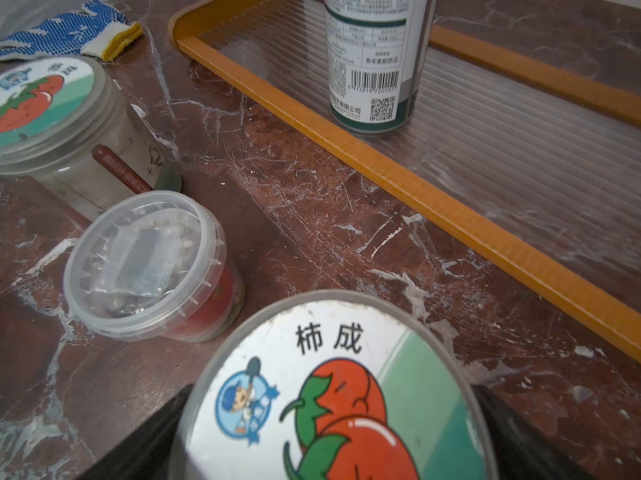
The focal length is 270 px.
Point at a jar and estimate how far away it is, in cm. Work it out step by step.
Location: (415, 374)
Endpoints: (195, 384), (470, 384)
Span in pixels = 470 − 195 = 275 px
Physical span ≈ 7.8 cm
Distance = focal length × physical span / span in pixels = 270 × 7.8 / 275 = 7.7 cm
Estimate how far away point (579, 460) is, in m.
0.131
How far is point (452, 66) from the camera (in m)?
0.279
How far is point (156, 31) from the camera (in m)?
0.366
